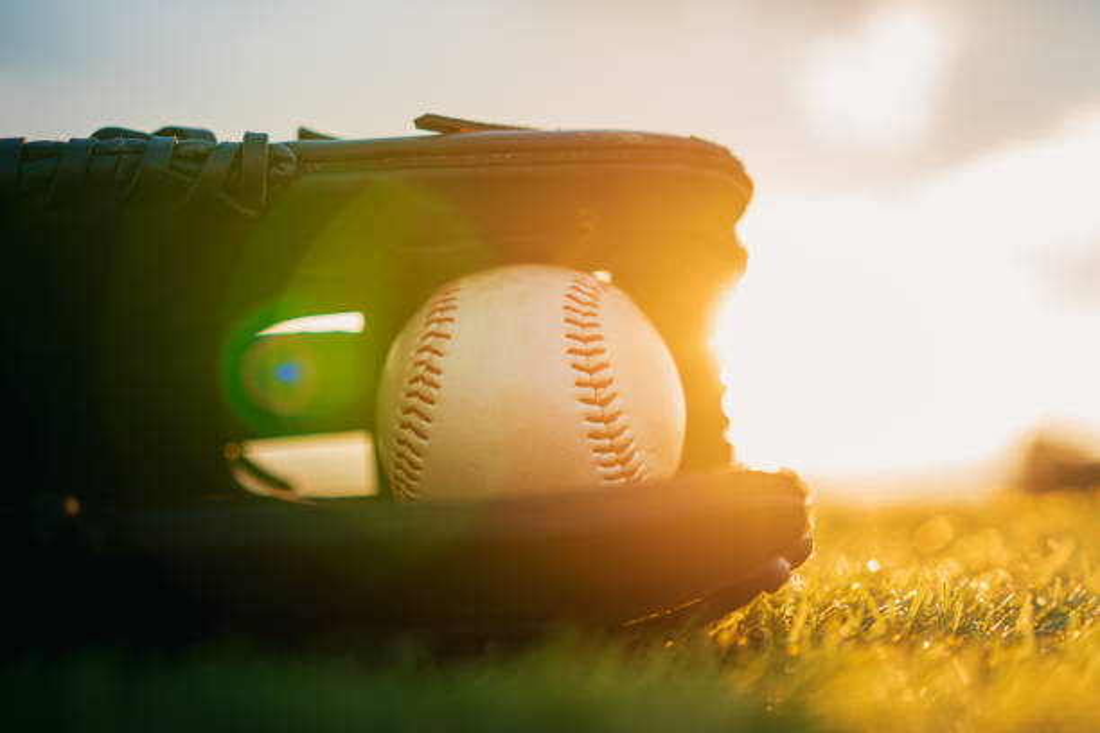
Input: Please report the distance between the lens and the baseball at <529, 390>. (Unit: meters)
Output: The camera sees the baseball at <529, 390> at a depth of 0.231 meters.
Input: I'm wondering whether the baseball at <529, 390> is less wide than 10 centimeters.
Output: Yes.
